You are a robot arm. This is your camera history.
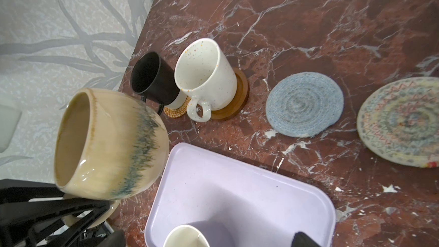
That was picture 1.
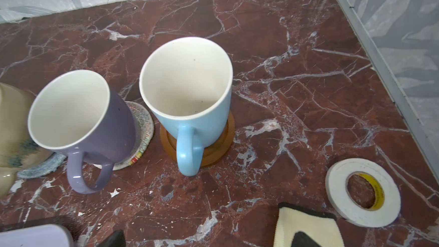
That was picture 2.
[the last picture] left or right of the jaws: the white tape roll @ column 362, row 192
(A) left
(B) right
B

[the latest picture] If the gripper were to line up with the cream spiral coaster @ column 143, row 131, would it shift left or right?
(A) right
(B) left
B

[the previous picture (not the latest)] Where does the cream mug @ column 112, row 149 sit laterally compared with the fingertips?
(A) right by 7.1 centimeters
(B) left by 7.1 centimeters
B

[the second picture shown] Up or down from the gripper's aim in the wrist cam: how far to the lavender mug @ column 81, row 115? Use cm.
Up by 1.5 centimeters

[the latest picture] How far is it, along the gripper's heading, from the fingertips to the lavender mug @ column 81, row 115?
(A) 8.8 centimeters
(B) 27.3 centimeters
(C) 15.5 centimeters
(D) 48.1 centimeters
C

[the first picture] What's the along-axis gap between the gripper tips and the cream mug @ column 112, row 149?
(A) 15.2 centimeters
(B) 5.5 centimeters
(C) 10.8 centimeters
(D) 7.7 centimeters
B

